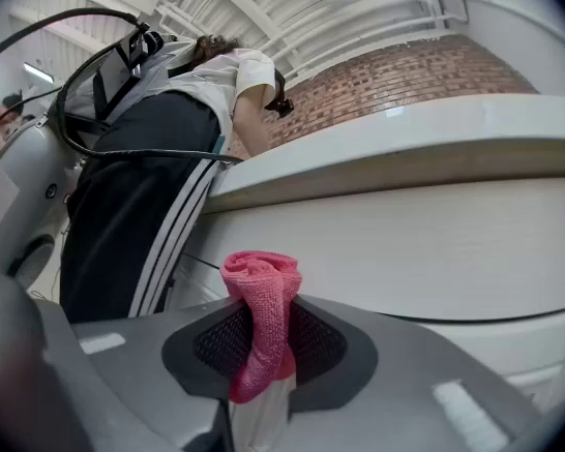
Give the 3D distance separating point x=302, y=253 and point x=228, y=315. I need it in cm. Just the number.
8.6

Point x=416, y=200 is how far from the camera? I need it in cm. Just the number.
9.6

What is the depth value of point x=313, y=206? I need it in cm. Just the number.
15.3

I'd like to know the distance between point x=316, y=246 and point x=416, y=200. I need it in cm. Just the number.
8.9

what is the distance from camera to point x=316, y=246 minus the distance to point x=228, y=315
I need it in cm. Just the number.
6.2

